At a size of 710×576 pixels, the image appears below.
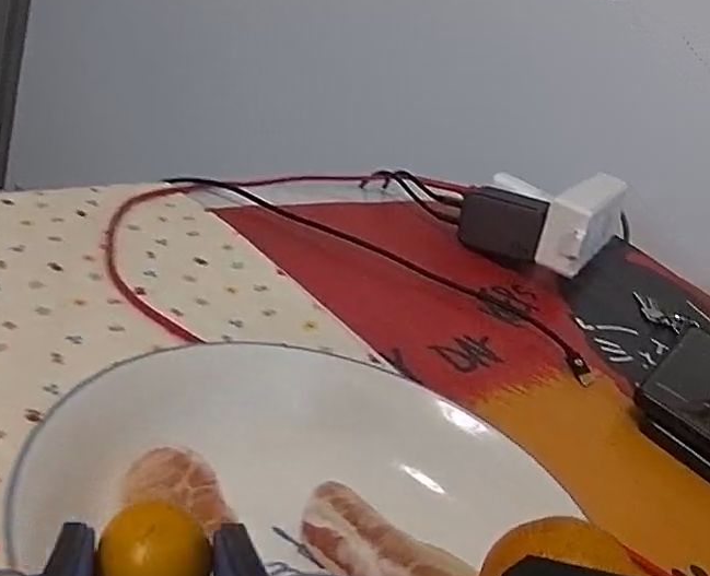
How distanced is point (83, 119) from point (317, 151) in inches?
27.45

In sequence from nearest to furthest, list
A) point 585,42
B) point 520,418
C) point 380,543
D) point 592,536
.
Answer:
point 592,536
point 380,543
point 520,418
point 585,42

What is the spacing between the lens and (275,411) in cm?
31.4

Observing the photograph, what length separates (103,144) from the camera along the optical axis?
1.57m

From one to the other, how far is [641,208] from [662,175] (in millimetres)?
43

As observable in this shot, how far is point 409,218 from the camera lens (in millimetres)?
643

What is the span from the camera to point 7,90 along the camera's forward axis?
71.36 inches

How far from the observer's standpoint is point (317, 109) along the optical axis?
1.15 metres

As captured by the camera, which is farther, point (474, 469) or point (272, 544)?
point (474, 469)

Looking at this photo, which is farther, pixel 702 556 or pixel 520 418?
pixel 520 418

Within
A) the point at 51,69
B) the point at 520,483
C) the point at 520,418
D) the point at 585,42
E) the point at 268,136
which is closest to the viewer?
the point at 520,483

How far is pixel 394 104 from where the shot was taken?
1.05 metres

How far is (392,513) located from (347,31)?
90.0 cm

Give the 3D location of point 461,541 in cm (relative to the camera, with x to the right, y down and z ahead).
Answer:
(4.3, 9.5, 30.0)

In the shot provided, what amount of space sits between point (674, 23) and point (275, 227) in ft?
1.70

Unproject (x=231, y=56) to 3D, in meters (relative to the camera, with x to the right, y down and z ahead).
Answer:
(-0.187, -0.375, 1.268)

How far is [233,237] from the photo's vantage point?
1.636ft

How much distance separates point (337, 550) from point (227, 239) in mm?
268

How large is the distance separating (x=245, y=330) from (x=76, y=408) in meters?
0.16

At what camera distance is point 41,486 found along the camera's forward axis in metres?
0.22

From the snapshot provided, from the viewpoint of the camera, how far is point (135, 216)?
1.610 ft

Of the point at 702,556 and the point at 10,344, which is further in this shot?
the point at 702,556

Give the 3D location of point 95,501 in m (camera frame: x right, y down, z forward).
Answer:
(-0.082, 0.069, 0.246)
